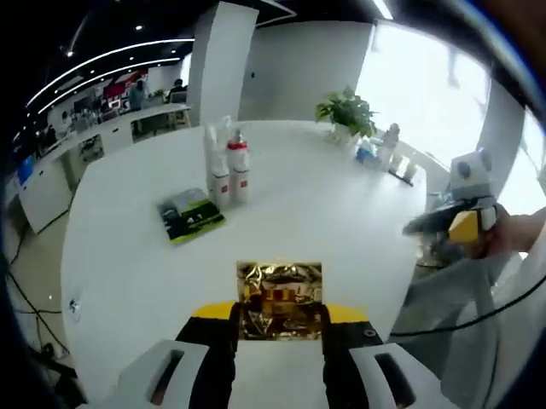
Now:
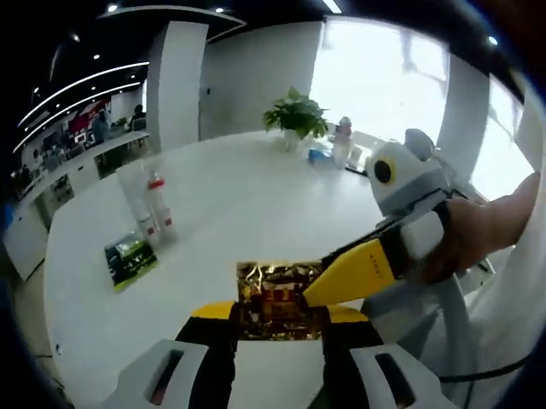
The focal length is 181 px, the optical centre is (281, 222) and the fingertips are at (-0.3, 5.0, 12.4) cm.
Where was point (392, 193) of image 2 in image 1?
[466, 186]
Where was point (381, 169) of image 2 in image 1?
[463, 168]
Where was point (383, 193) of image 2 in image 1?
[461, 184]
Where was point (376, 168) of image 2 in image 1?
[459, 166]
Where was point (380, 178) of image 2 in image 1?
[461, 174]
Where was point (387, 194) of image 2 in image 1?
[464, 186]
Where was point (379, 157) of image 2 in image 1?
[462, 159]
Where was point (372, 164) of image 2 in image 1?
[455, 163]
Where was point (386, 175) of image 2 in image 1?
[466, 173]
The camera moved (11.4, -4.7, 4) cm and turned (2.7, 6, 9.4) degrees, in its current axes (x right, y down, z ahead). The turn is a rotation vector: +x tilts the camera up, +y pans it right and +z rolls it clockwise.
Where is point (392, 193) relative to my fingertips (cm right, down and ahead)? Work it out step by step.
Same point in image 1: (466, 186)
Lens distortion: too large to triangulate
Depth by eye ≈ 14.3 cm
Right of the camera ≈ 10.2 cm
Down from the camera ≈ -2.6 cm
From the fingertips = (right, down, depth) − fingertips = (10.2, -2.6, 14.3) − (-0.3, 5.0, 12.4) = (10.5, -7.6, 1.9) cm
Between the fingers? no
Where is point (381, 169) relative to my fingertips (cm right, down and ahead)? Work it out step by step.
Same point in image 1: (463, 168)
Lens distortion: too large to triangulate
Depth by eye ≈ 14.8 cm
Right of the camera ≈ 9.6 cm
Down from the camera ≈ -5.0 cm
From the fingertips = (right, down, depth) − fingertips = (9.6, -5.0, 14.8) − (-0.3, 5.0, 12.4) = (9.9, -10.0, 2.4) cm
Between the fingers? no
